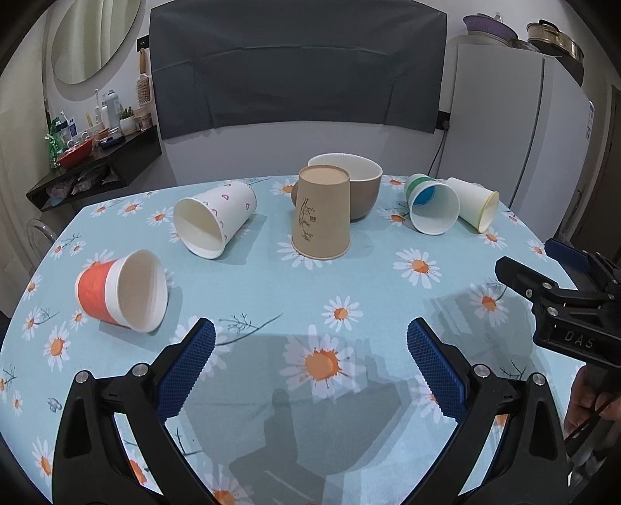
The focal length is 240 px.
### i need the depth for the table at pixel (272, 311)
That's 20.9 centimetres.

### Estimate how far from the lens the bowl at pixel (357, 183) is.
Estimated at 26.1 centimetres.

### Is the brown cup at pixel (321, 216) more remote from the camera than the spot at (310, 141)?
No

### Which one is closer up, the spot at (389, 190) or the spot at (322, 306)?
the spot at (322, 306)

